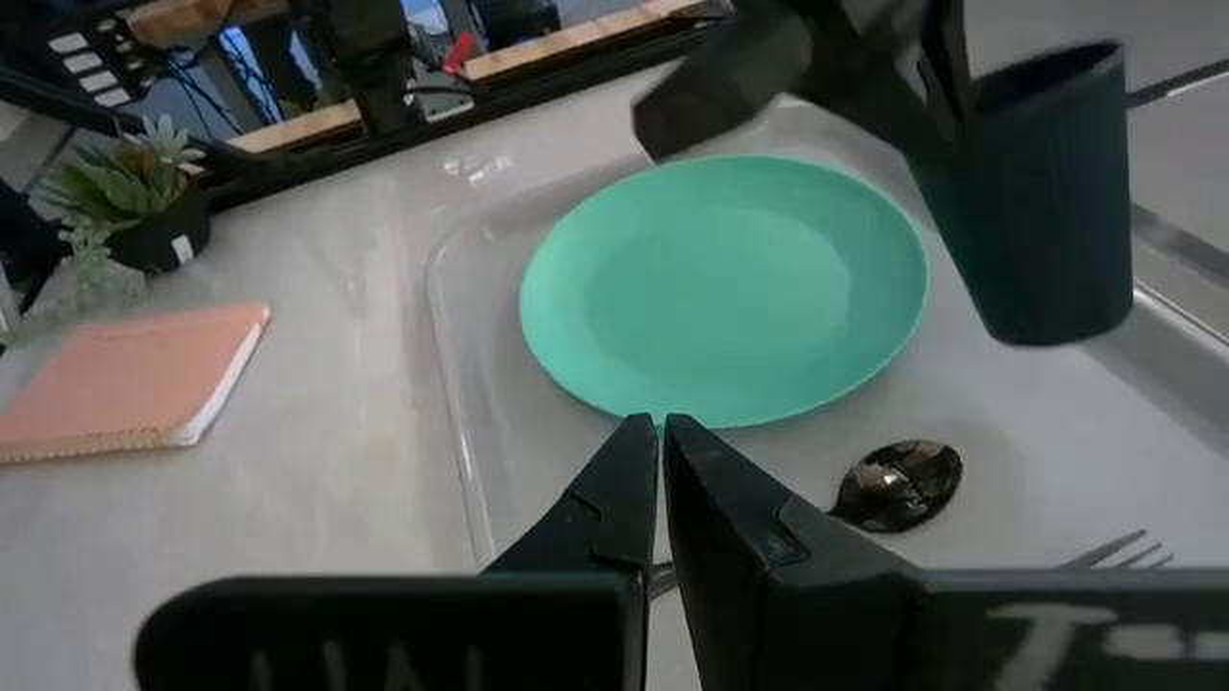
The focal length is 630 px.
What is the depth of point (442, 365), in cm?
37.4
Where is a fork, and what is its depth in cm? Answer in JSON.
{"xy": [1155, 548], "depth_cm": 24.5}
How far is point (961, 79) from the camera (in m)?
0.219
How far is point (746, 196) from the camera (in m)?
0.440
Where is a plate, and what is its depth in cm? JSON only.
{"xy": [726, 281], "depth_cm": 39.5}
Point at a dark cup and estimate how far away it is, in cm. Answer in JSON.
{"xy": [1026, 192], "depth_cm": 22.9}
